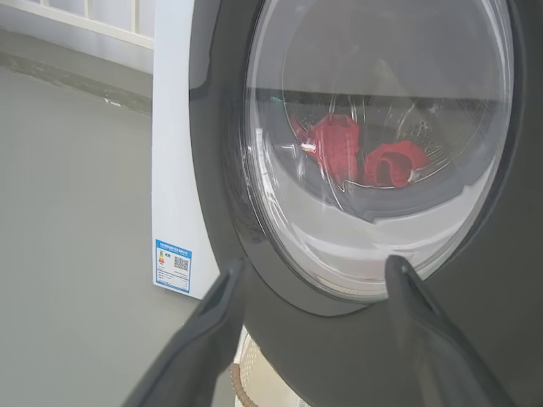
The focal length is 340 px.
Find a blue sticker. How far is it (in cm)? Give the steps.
Pixel: (173, 264)
Edges: (155, 265), (191, 267)
Size in the image = √((191 - 155)² + (267 - 265)²) = 36 px
Real size ≈ 6.5 cm
Distance = focal length · real size / size in the image = 340 · 6.5 / 36 = 61.4 cm
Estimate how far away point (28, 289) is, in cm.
52.3
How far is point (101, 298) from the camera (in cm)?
55.7
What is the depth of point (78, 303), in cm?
53.7
